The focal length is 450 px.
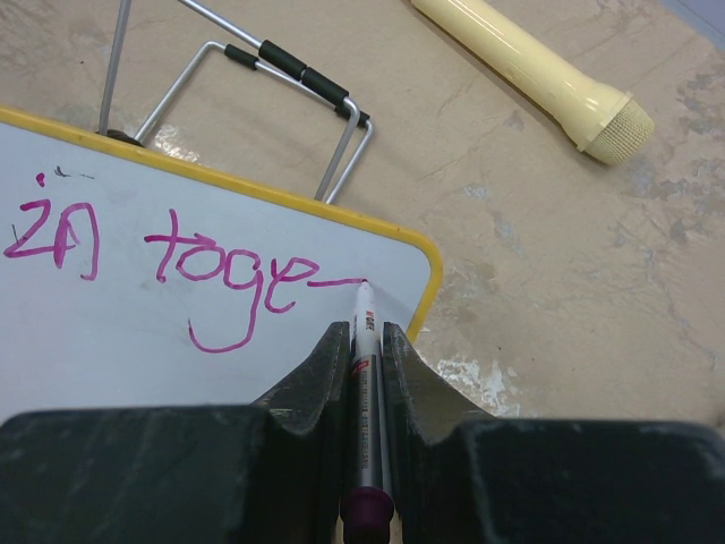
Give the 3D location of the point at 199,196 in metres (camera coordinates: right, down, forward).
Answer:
(-0.073, -0.035, 0.190)

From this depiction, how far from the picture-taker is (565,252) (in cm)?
33.4

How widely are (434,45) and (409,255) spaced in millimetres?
241

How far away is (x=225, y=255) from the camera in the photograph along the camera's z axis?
0.201m

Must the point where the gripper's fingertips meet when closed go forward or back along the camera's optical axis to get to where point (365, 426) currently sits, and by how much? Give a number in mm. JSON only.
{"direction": "back", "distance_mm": 50}

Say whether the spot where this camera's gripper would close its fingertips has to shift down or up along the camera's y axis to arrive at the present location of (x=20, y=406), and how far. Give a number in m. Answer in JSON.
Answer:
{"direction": "down", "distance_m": 0.047}

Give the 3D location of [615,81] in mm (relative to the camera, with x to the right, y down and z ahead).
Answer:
(202, -164, 364)

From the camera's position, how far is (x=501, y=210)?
338mm

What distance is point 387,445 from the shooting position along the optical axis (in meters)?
0.094

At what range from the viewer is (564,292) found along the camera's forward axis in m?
0.328

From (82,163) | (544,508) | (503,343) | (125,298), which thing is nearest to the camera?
(544,508)

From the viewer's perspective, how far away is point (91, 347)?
0.707 ft

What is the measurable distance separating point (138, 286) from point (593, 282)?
0.301m

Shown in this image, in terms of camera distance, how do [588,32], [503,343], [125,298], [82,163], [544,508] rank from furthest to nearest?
[588,32], [503,343], [125,298], [82,163], [544,508]

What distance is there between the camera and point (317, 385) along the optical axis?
3.55 inches

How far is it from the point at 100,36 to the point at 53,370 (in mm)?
277

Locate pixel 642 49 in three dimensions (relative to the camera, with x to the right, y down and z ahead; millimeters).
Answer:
(229, -194, 371)

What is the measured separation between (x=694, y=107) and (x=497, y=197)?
7.50 inches

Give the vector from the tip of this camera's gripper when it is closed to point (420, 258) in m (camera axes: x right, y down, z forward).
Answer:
(0.024, -0.027, 0.054)

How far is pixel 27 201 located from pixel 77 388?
0.095 meters

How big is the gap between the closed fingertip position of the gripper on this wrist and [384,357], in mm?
36

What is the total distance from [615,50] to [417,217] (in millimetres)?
228

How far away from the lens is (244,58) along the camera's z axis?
0.343 metres

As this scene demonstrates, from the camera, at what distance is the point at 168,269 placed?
7.96 inches

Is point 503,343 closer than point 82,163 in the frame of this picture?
No

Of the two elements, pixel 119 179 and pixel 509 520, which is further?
pixel 119 179

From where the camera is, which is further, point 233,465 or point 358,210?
point 358,210
